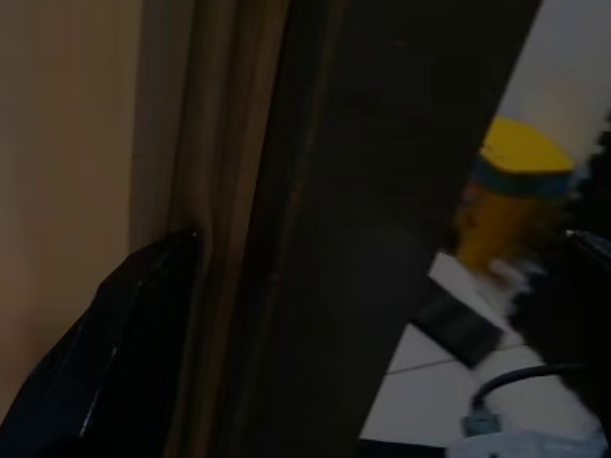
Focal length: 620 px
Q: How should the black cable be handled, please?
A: Gently, without pulling or kinking it.
Q: At what distance from the camera does the point at (329, 134) appear in cm?
A: It's roughly 8.5 cm from the lens.
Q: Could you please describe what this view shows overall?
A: The view is dim and slightly blurry, with a tall dark panel or post slanting through the middle and a pale tan surface on the left. To the right, a yellow object with a dark band stands near a light tiled floor, along with a dark flat item and a black cable. Dark shapes, possibly parts of the gripper, show at the left and right edges.
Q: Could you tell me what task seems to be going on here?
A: Unclear; possibly moving past or handling a door or panel.
Q: camera to the point at (51, 167) distance pls
Measure in cm.
A: I'd say 10.5 cm.
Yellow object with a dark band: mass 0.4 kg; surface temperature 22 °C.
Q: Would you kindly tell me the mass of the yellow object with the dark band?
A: The yellow object's mass is given as 0.4 kg.
